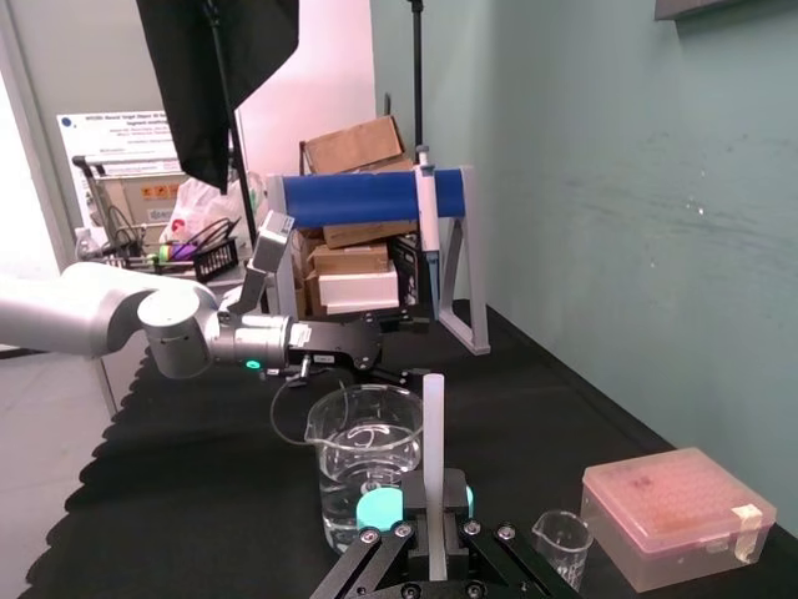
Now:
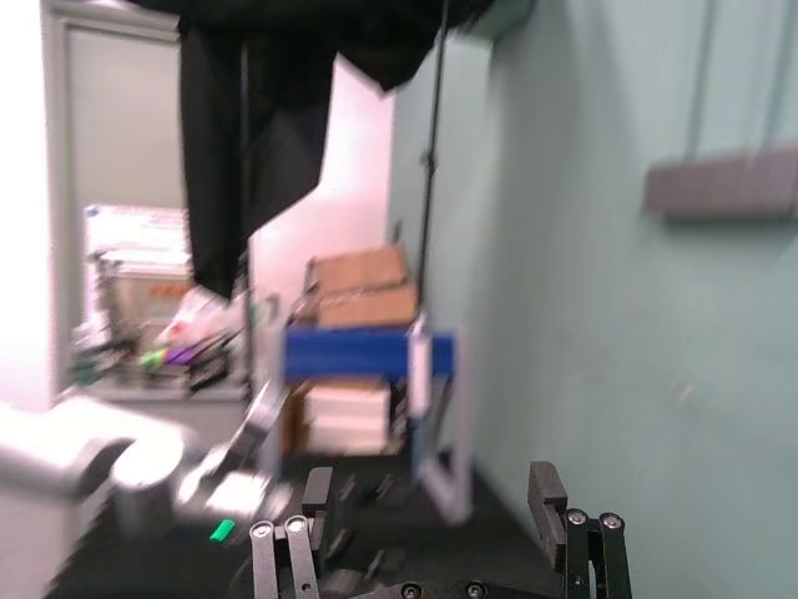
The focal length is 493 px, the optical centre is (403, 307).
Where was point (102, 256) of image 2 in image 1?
[84, 160]
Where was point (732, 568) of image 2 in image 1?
[743, 371]
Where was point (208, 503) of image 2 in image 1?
[237, 336]
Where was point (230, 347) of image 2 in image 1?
[234, 235]
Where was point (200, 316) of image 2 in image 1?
[197, 208]
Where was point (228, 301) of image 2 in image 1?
[224, 190]
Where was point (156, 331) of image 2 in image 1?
[157, 231]
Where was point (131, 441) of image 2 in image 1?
[150, 291]
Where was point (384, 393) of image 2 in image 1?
[393, 271]
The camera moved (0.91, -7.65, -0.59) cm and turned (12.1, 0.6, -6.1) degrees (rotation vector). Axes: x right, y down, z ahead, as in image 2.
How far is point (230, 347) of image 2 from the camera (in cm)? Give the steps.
Same point in image 1: (234, 235)
Lens distortion: small
Without the rotation = (234, 235) rotated by (-12.1, -0.6, 6.1) degrees = (233, 322)
Shift in y = 322 − 347 = -25 px
Pixels from centre = 322 − 307 = 15 px
Depth = (focal length × move down − pixels from centre × move ahead) ÷ shift = (493 × (-7.65) − 15 × (-0.59)) ÷ (-25) = (-3771.45 − (-8.85)) ÷ (-25) = -3762.6 ÷ (-25) = 150.5 cm
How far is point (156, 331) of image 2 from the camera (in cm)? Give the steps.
Same point in image 1: (157, 231)
Lens distortion: small
Without the rotation = (157, 231) rotated by (-12.1, -0.6, 6.1) degrees = (158, 310)
Shift in y = 310 − 331 = -21 px
Pixels from centre = 310 − 307 = 3 px
Depth = (focal length × move down − pixels from centre × move ahead) ÷ shift = (493 × (-7.65) − 3 × (-0.59)) ÷ (-21) = (-3771.45 − (-1.77)) ÷ (-21) = -3769.68 ÷ (-21) = 179.5 cm
